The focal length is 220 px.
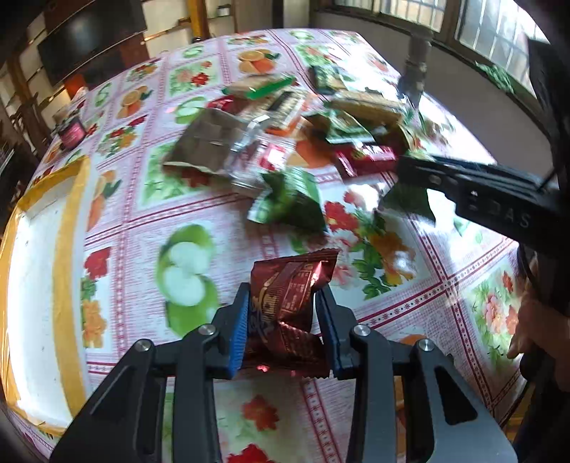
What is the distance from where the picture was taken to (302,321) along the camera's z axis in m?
0.09

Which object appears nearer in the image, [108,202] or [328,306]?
[328,306]

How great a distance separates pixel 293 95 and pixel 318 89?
7.3 centimetres

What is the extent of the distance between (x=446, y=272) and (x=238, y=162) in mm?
189

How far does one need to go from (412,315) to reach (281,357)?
96mm

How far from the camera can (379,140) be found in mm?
194

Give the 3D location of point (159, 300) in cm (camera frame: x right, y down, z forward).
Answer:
(-8.5, 4.5, 13.0)

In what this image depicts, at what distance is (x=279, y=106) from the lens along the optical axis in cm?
21.0

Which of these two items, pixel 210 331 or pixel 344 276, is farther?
pixel 344 276

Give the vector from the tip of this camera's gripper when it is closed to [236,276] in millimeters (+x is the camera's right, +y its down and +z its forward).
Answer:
(-30, -8, 10)

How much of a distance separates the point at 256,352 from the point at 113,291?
128 millimetres

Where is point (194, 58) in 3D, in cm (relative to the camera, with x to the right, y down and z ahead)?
(-17.6, -35.2, 30.5)

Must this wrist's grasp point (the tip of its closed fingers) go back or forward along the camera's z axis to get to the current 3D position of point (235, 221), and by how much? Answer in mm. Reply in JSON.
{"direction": "forward", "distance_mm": 31}

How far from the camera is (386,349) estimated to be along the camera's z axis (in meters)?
0.06

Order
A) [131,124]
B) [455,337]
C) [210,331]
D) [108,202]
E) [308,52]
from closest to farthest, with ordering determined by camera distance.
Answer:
1. [210,331]
2. [455,337]
3. [108,202]
4. [131,124]
5. [308,52]

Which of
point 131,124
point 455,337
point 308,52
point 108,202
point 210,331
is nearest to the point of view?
point 210,331

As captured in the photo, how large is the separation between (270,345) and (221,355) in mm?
27

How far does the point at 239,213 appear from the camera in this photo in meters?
0.17

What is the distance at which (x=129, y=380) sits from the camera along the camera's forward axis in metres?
0.05

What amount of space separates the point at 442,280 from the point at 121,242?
10.46 inches

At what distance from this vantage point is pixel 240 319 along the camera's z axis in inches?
3.37

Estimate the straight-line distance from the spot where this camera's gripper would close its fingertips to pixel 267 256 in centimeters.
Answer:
2.8

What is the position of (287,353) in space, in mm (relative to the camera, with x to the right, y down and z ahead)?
(2, 51, 86)

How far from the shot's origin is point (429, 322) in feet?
0.40

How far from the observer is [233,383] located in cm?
10.6

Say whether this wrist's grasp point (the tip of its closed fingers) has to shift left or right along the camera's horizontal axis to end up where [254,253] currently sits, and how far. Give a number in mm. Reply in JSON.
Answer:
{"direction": "left", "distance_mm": 19}

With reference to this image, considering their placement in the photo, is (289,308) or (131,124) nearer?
(289,308)
